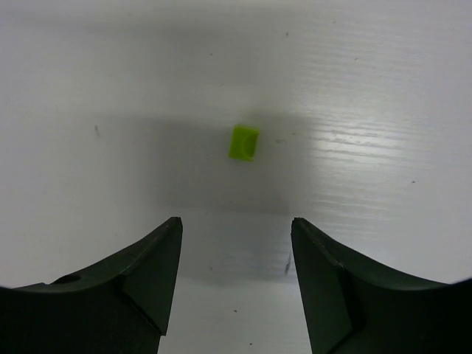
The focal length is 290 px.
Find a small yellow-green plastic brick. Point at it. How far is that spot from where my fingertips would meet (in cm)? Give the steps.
Where the fingertips would meet: pixel (235, 222), depth ~ 14.9 cm
Small yellow-green plastic brick: pixel (245, 136), depth ~ 14.5 cm
Forward = object depth - fingertip depth = 14.5 - 14.9 = -0.4 cm
Right of the fingertips ~ 0.5 cm
Down from the fingertips ~ -4.3 cm
Distance = sqrt(forward**2 + right**2 + down**2) = sqrt((-0.4)**2 + 0.5**2 + (-4.3)**2) = 4.3 cm
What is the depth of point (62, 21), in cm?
14.8
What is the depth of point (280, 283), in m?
0.176
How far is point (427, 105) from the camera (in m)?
0.145
